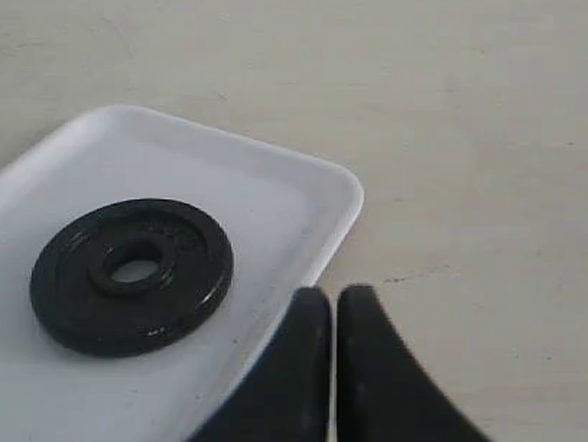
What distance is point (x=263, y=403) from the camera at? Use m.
0.083
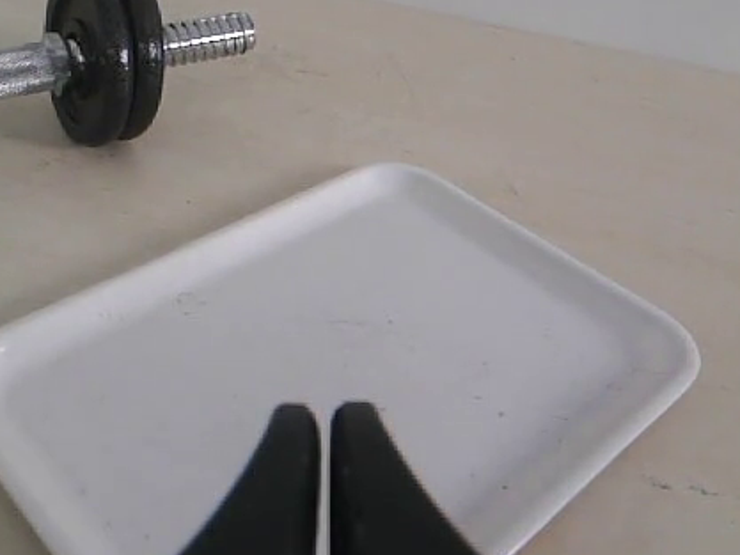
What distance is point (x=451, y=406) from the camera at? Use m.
0.357
